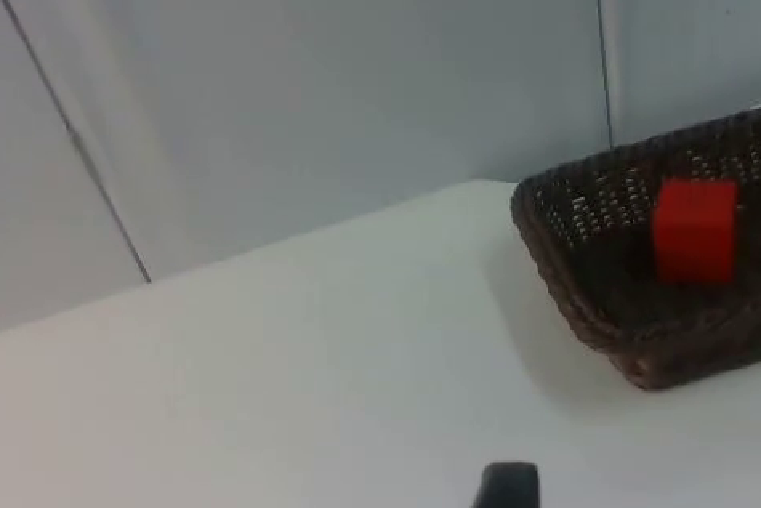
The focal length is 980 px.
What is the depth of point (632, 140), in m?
0.85
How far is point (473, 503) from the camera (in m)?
0.56
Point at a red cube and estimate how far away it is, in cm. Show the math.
Pixel: (694, 215)
Edge pixels: (692, 283), (695, 182)
Apparent size = sqrt((695 - 692)^2 + (283 - 182)^2) = 101 px
Actual size: about 6.6 cm
Distance = focal length * actual size / apparent size = 980 * 6.6 / 101 = 64.0 cm
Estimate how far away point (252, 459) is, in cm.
61.9
